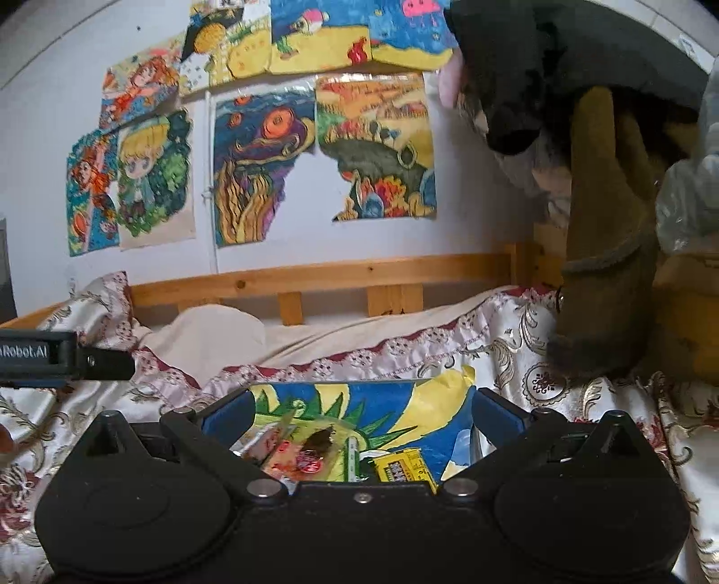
| closer: the spot at (199,508) or the spot at (437,430) | the spot at (199,508) |
| the yellow packet near (401,467) vs the spot at (298,143) nearer | the yellow packet near (401,467) |
| thin green stick pack pixel | (351,458) |
| 3D distance between the spot at (259,73) and the spot at (434,265) | 63.1 cm |
